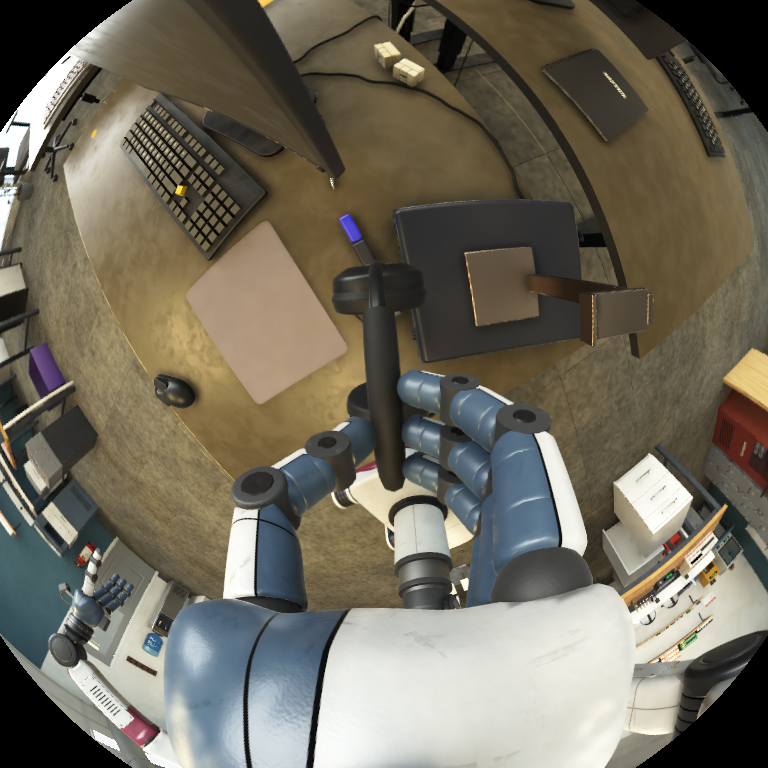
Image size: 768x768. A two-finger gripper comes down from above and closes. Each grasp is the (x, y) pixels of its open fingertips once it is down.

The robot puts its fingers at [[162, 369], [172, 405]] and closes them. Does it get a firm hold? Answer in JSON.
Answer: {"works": true}

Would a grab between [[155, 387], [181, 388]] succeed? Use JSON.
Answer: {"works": false, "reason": "finger_hits_object"}

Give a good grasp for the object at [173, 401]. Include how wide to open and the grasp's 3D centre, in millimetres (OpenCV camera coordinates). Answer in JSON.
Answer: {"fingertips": [[181, 371], [184, 410]], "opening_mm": 90, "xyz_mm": [-404, 15, 454]}

